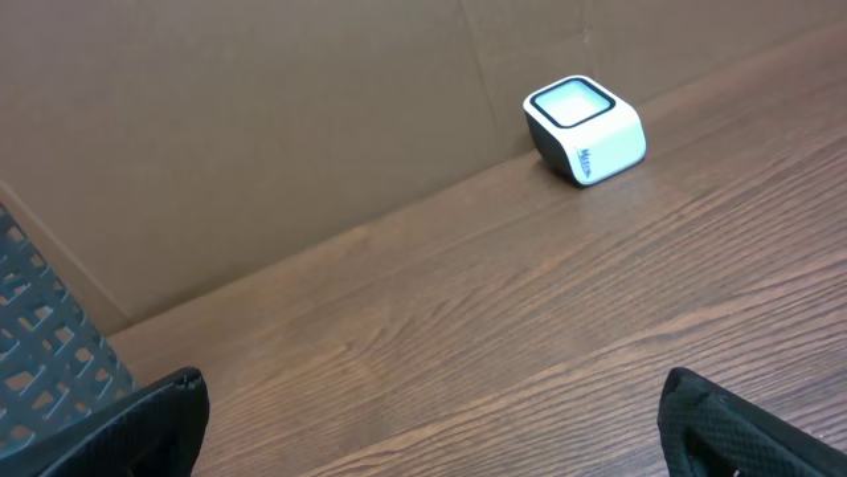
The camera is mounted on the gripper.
the white barcode scanner along-axis offset from fingertips (meters) = 0.393
side offset from the jaws to the white barcode scanner (meters; positive means right) = +0.173
